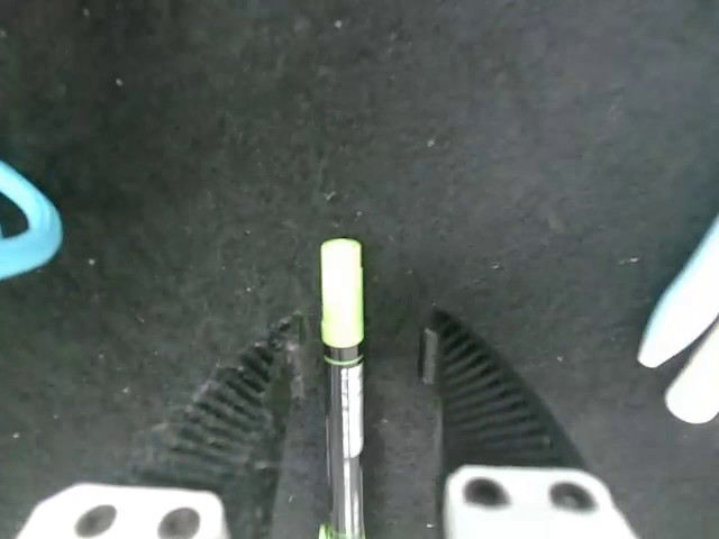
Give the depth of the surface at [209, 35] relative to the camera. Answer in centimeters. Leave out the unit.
10.5
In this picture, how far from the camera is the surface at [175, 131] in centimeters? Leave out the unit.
11.3
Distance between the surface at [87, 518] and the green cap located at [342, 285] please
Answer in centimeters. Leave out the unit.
6.8
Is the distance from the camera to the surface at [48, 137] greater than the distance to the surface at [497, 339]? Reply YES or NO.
NO
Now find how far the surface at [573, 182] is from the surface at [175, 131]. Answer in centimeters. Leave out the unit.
9.1
